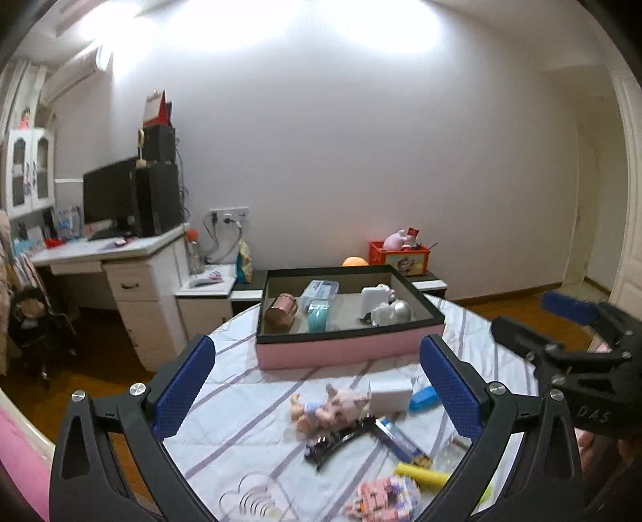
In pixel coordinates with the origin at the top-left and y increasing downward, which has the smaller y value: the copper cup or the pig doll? the copper cup
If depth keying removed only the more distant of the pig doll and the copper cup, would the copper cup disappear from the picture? yes
